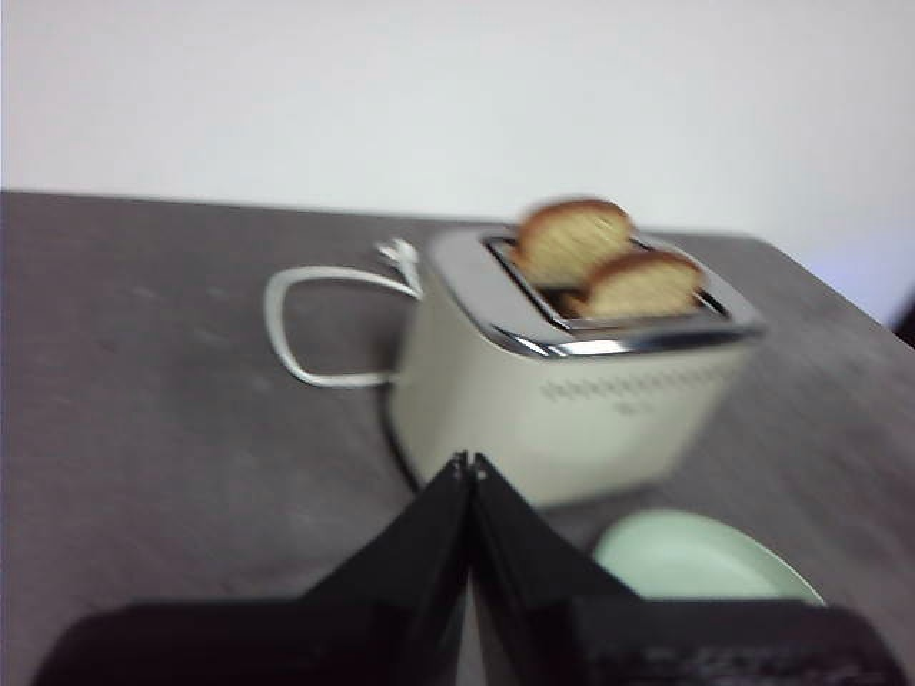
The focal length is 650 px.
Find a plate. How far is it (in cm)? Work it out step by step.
Pixel: (668, 553)
Edge pixels: (595, 553), (779, 558)
Size in the image = √((779 - 595)² + (558 - 553)²) = 184 px
Physical size ≈ 14.9 cm
Distance from the camera = focal length × physical size / size in the image = 650 × 14.9 / 184 = 52.6 cm
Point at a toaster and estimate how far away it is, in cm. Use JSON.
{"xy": [586, 408], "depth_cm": 43.0}
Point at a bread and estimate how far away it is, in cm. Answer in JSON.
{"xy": [569, 236], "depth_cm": 47.0}
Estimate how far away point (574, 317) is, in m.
0.420
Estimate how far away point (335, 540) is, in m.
0.452
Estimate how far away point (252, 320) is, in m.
0.623
